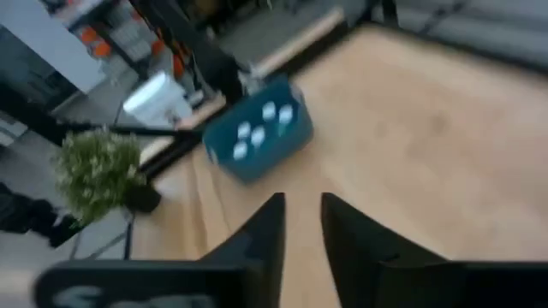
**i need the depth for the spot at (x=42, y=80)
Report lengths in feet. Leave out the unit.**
13.5

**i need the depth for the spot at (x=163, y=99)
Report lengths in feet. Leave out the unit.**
7.2

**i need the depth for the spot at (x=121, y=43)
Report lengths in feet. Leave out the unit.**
7.7

